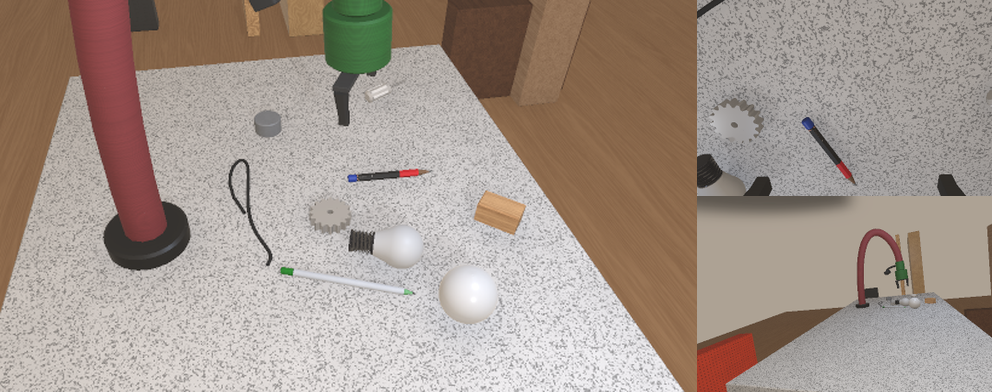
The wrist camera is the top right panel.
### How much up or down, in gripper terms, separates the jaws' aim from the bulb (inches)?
down: 2.9

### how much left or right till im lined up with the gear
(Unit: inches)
left: 4.8

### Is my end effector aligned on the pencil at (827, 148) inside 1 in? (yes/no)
No

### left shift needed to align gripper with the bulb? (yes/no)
Yes

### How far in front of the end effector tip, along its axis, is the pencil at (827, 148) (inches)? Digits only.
3.2

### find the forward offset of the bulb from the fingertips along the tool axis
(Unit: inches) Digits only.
2.4

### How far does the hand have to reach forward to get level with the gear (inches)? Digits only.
3.1

